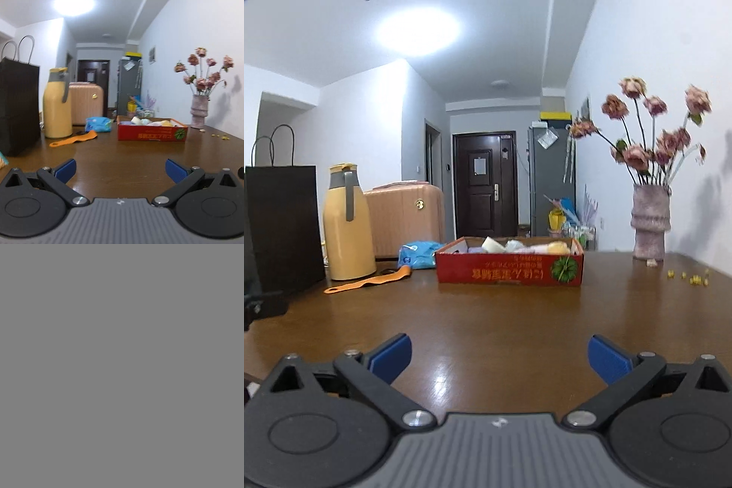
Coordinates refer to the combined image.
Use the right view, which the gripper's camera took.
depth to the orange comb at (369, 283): 629 mm
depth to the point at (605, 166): 1933 mm
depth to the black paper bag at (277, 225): 525 mm
